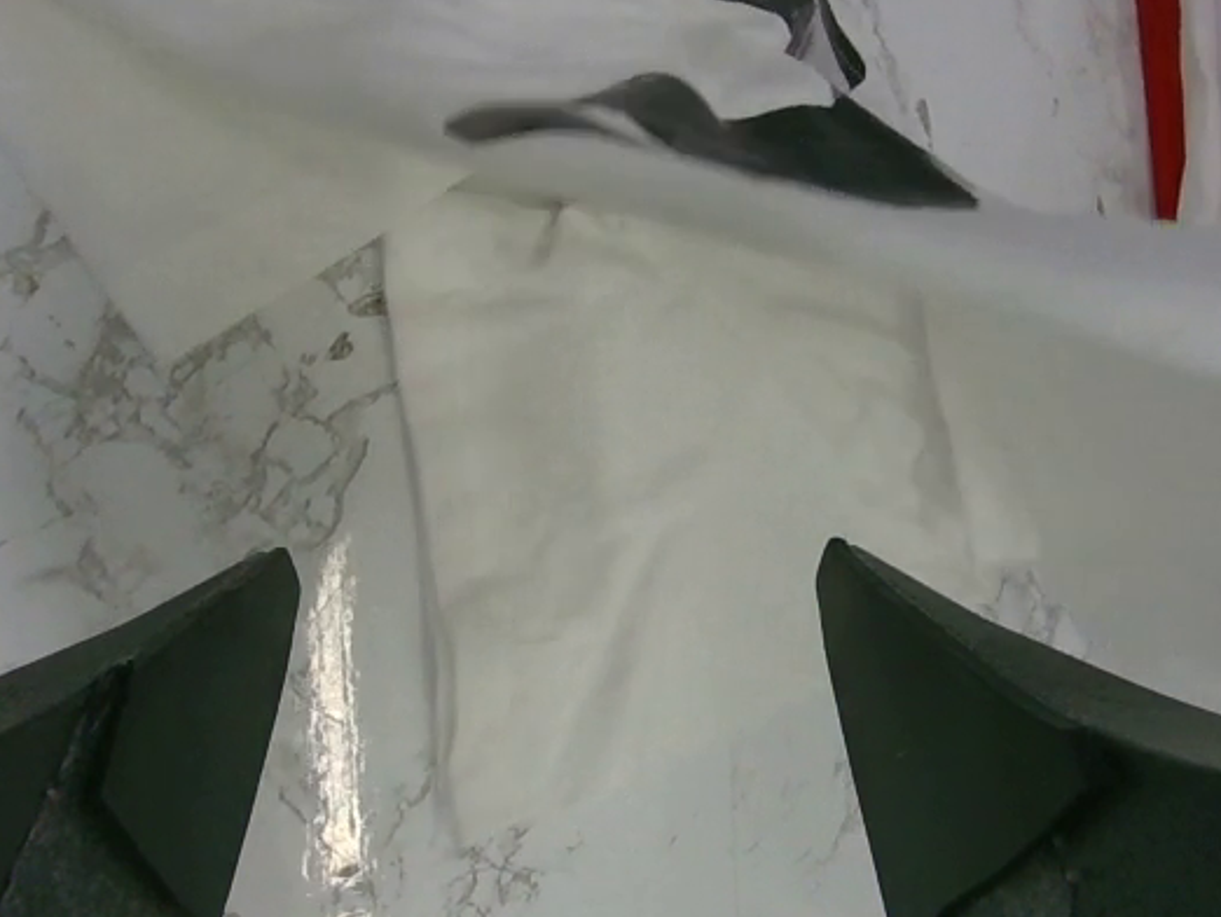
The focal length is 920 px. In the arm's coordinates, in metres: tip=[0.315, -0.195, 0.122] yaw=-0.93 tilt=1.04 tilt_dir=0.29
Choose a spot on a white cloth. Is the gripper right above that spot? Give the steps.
White cloth: pixel (651, 408)
Where the gripper would land: (346, 552)
Gap right in the picture ≈ 0.099 m
Gap up in the picture ≈ 0.044 m
Picture right, in the arm's axes = (cos(yaw), sin(yaw)) = (cos(-0.93), sin(-0.93)) = (0.598, -0.802)
Picture up, in the arm's axes = (-sin(yaw), cos(yaw)) = (0.802, 0.598)
Move = gap right · picture right + gap up · picture up = 0.099 · (0.598, -0.802) + 0.044 · (0.802, 0.598) = (0.094, -0.053) m
Target = tip + move = (0.315, -0.195) + (0.094, -0.053) = (0.409, -0.248) m
Length of the move = √(0.094² + (-0.053)²) = 0.108 m
Lined up (within 0.02 m)? 0.108 ≥ 0.02, so no
